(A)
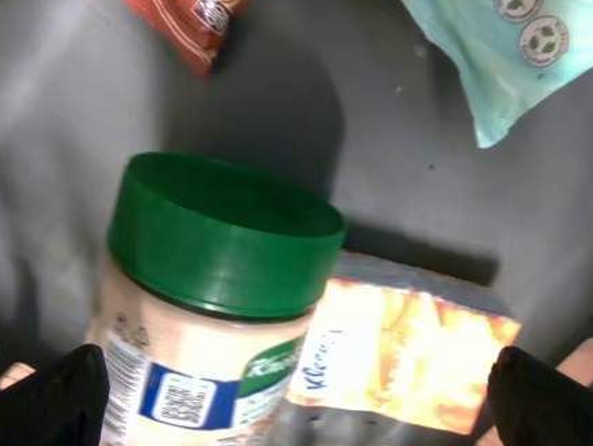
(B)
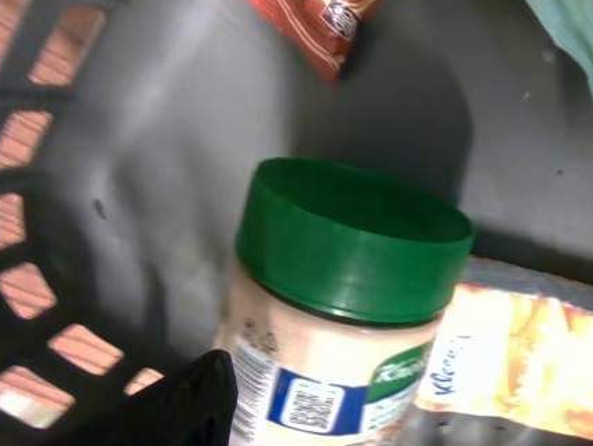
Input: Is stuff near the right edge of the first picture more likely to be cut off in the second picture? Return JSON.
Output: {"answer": "yes"}
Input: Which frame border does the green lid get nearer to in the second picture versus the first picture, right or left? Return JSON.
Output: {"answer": "right"}
